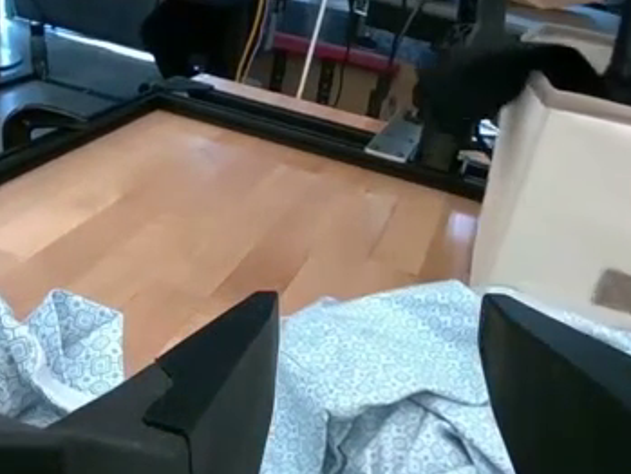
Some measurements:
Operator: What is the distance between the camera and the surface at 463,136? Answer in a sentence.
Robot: Measured from the camera, the surface at 463,136 is 0.687 metres away.
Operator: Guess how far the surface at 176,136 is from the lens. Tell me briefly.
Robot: The surface at 176,136 sits 0.702 metres from the camera.
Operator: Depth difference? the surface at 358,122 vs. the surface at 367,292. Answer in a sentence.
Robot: In this image, the surface at 358,122 is behind the surface at 367,292 by roughly 0.349 metres.
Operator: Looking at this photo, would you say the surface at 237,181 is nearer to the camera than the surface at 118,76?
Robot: Yes
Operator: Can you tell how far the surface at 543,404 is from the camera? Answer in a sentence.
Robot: The camera's distance to the surface at 543,404 comes out to 0.079 metres.
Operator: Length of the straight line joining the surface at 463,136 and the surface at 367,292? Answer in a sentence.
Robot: Measured point to point, the surface at 463,136 and the surface at 367,292 are 0.285 metres apart.
